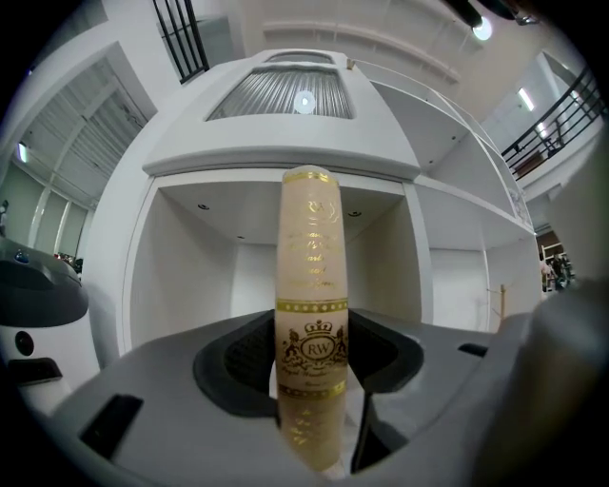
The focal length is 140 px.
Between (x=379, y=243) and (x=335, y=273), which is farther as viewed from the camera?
(x=379, y=243)

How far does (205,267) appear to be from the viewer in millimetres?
207

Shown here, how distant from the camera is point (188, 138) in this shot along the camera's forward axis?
0.10 metres

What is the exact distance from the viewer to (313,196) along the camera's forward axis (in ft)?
0.29

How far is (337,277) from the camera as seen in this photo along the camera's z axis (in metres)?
0.08

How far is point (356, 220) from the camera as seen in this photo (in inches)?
6.92

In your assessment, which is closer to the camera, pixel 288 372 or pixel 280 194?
pixel 288 372

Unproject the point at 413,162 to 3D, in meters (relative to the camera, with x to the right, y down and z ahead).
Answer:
(0.102, -0.076, 0.107)

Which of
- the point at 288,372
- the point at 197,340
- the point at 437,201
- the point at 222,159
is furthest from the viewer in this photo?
the point at 437,201

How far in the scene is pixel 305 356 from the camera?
0.210 ft

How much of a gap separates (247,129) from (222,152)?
32 millimetres

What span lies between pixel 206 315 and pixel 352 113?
1.180ft

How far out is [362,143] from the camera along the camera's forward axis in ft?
0.35

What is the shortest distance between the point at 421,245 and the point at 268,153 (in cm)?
15.0

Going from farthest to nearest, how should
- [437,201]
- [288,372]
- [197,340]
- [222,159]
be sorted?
[437,201] > [222,159] > [288,372] > [197,340]

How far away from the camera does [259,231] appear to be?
23.9cm

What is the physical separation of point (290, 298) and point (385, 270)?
127mm

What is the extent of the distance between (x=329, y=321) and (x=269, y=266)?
278mm

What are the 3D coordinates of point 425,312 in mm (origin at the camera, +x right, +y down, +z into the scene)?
(96, 57, 89)

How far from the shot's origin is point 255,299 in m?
0.31

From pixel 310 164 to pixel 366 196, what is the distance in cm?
6.0

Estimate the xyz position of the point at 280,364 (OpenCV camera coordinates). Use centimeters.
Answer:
(-1.5, 7.2, 6.9)

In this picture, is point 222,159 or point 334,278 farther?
point 222,159
